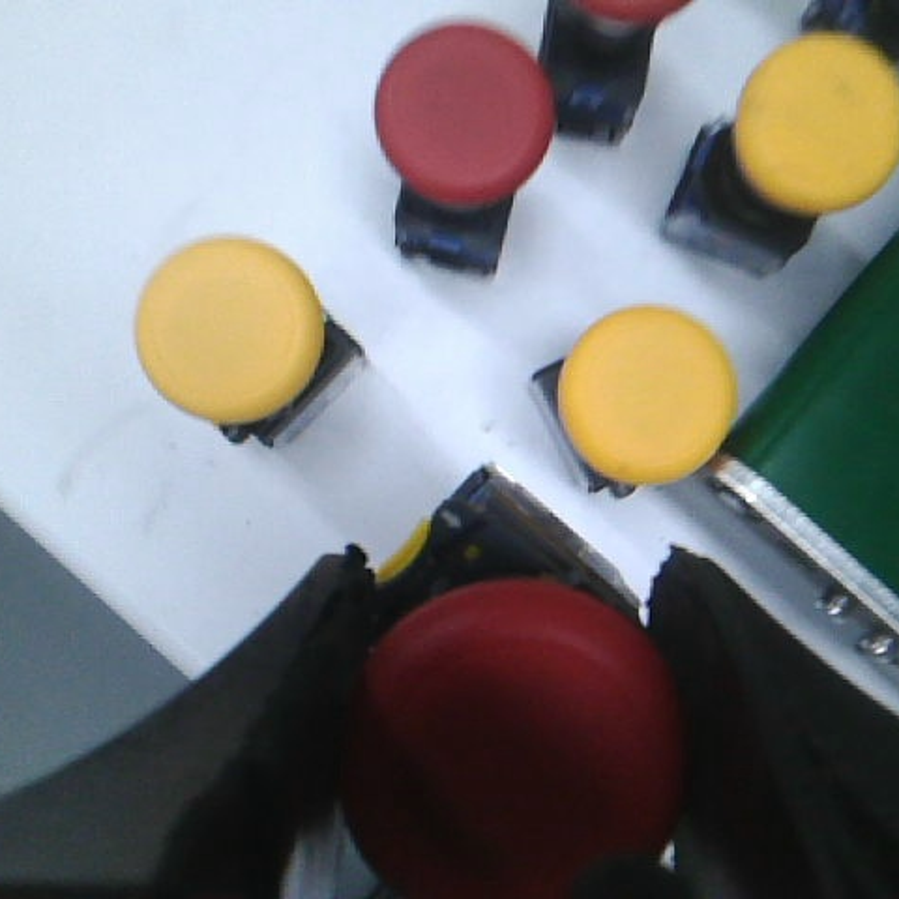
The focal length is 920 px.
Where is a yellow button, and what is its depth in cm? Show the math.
Location: (648, 384)
Endpoints: (584, 458), (711, 331)
Size in the image = sqrt((711 - 584)^2 + (458 - 331)^2) = 180 px
Physical size ≈ 3.9 cm
Depth = focal length * physical size / size in the image = 920 * 3.9 / 180 = 19.9 cm
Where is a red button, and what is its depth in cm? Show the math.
Location: (465, 102)
Endpoints: (400, 50), (527, 177)
Size in the image = sqrt((527 - 400)^2 + (177 - 50)^2) = 180 px
Physical size ≈ 3.8 cm
Depth = focal length * physical size / size in the image = 920 * 3.8 / 180 = 19.4 cm
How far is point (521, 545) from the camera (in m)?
0.133
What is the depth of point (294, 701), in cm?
8.9
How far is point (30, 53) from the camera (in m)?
0.266
